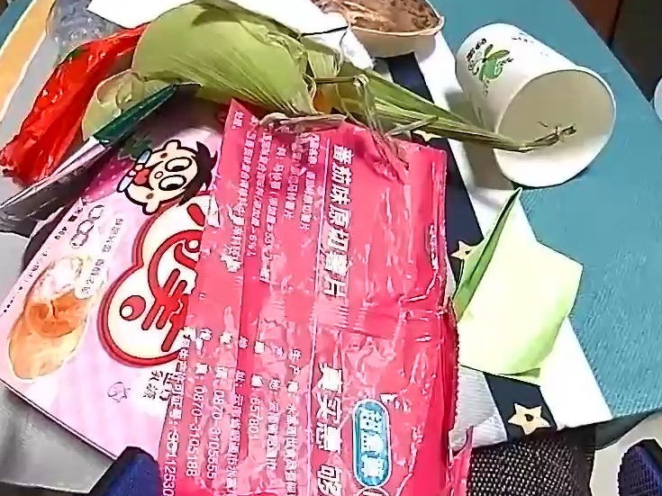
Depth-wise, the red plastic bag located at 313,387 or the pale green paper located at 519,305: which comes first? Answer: It's the red plastic bag.
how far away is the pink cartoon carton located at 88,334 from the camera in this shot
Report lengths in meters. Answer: The pink cartoon carton located at 88,334 sits about 0.192 m away.
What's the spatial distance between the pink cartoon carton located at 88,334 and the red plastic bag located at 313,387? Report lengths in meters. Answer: The distance is about 0.091 m.
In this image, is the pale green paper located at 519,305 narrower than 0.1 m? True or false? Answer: true
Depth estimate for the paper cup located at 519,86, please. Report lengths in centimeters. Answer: The camera is 24.1 cm from the paper cup located at 519,86.
